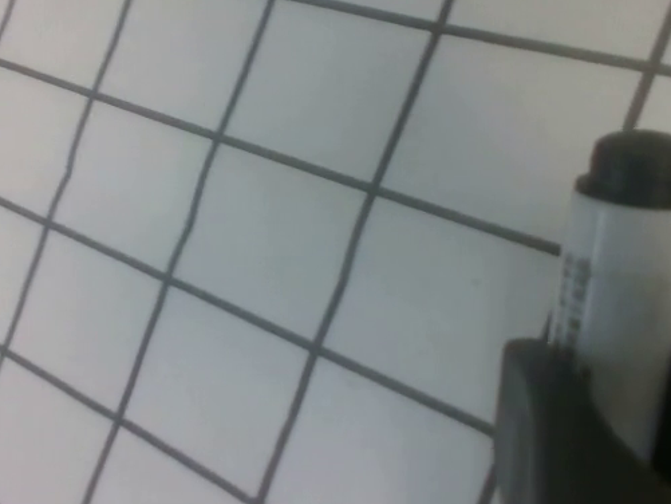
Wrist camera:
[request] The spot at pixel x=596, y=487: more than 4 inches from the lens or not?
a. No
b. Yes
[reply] a
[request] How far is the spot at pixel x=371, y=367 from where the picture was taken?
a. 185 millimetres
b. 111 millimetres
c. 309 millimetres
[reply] a
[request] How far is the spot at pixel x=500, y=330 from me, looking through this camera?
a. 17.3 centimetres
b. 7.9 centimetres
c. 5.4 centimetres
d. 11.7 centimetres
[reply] a
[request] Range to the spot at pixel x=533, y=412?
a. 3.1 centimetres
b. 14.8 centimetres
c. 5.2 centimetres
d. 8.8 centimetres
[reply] d
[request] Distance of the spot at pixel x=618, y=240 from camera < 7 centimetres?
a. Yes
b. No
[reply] b
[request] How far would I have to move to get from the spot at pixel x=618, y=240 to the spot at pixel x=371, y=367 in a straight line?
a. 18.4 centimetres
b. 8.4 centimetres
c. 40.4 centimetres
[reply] b
